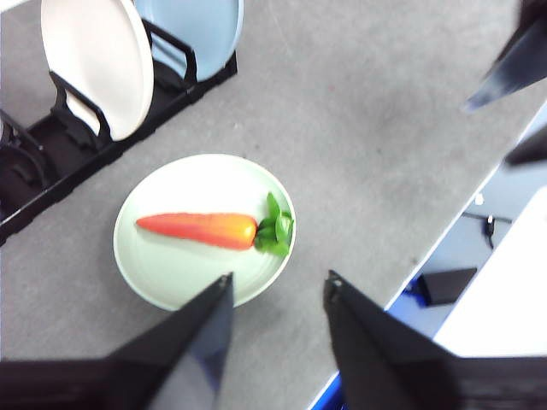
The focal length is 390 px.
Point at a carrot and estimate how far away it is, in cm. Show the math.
Location: (232, 231)
Endpoints: (151, 216), (255, 235)
Apparent span = √((255 − 151)² + (235 − 216)²) = 106 px
Physical span ≈ 12.0 cm
Distance from the camera = focal length × physical span ÷ apparent span = 390 × 12.0 ÷ 106 = 44.2 cm
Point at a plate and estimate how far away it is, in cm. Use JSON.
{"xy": [167, 269], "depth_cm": 42.3}
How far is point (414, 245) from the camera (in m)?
0.450
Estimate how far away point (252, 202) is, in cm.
46.3
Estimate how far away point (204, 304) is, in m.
0.104
